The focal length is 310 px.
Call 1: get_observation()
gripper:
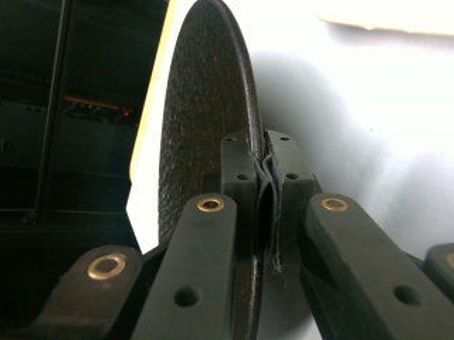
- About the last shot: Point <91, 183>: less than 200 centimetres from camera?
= Yes
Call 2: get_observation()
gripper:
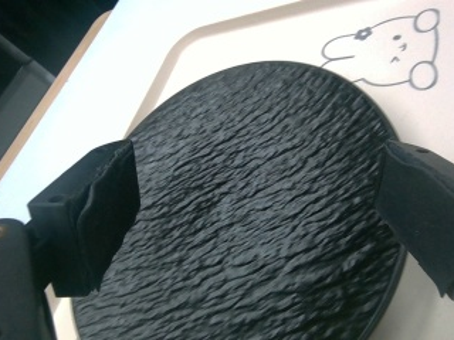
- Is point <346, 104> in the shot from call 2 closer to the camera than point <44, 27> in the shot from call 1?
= Yes
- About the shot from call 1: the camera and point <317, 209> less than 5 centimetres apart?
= No
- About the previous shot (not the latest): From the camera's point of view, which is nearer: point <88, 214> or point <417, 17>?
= point <417, 17>
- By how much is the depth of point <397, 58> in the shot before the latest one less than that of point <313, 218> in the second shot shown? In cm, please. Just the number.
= 3.8
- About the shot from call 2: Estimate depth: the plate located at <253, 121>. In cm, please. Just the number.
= 19.3
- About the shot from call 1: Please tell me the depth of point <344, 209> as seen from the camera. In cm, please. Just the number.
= 7.4
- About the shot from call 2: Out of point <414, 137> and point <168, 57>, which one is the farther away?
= point <168, 57>
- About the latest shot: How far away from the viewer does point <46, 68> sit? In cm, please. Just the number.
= 164.9
